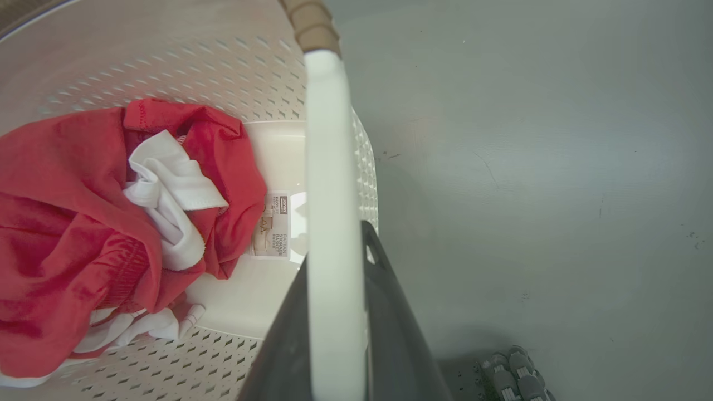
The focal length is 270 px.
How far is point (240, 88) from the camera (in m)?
0.179
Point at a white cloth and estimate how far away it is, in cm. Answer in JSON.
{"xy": [171, 190], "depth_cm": 17.6}
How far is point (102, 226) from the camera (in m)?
0.155
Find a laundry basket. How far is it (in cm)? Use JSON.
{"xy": [97, 53], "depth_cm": 14.9}
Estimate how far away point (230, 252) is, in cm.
21.3
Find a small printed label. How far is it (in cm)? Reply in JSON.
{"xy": [268, 247], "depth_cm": 23.8}
